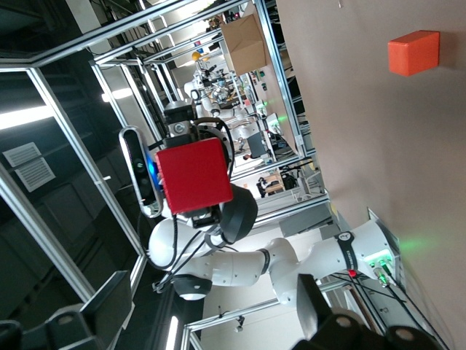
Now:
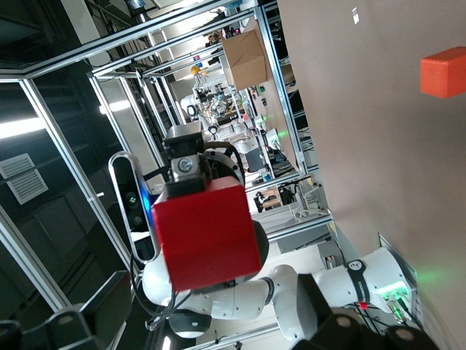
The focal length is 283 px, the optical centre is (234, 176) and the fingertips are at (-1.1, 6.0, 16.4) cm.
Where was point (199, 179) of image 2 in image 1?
[189, 135]
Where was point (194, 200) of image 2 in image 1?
[185, 149]
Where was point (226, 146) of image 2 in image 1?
[216, 121]
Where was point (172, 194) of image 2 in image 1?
[169, 145]
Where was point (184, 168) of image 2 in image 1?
[178, 130]
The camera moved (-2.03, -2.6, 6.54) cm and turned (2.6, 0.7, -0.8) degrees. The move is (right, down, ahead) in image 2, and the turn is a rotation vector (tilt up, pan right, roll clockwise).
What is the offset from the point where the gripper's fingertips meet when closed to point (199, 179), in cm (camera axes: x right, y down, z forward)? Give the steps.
Same point in image 1: (189, 135)
Lens distortion: small
Without the rotation = (189, 135) rotated by (-2.6, -0.7, 0.8) degrees = (186, 147)
Disparity in y = 147 - 179 = -32 px
Pixels from centre = 147 - 176 = -29 px
Depth = (focal length · move down - pixels from centre · move ahead) / disparity = (283 · (-2.6) - (-29) · 6.54) / (-32) = (-735.8 - (-189.66)) / (-32) = -546.14 / (-32) = 17.1 cm
Right of the camera = (x - centre x) · depth / focal length = (199 - 234) · 17.1 / 283 = -2.1 cm
Down from the camera = (y - centre y) · depth / focal length = (179 - 176) · 17.1 / 283 = 0.2 cm
Offset = (right, down, depth) - fingertips = (-2.1, 0.2, 17.1) - (-1.1, 6.0, 16.4) = (-1.0, -5.8, 0.7) cm
Between the fingers? no
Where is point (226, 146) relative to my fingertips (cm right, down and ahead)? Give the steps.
Same point in image 1: (216, 121)
Lens distortion: small, but the point shifts too little to triangulate reliably
Depth ≈ 36.6 cm
Right of the camera = (x - centre x) · depth / focal length = (226 - 234) · 36.6 / 283 = -1.0 cm
Down from the camera = (y - centre y) · depth / focal length = (146 - 176) · 36.6 / 283 = -3.9 cm
Offset = (right, down, depth) - fingertips = (-1.0, -3.9, 36.6) - (-1.1, 6.0, 16.4) = (0.1, -9.9, 20.2) cm
Between the fingers? no
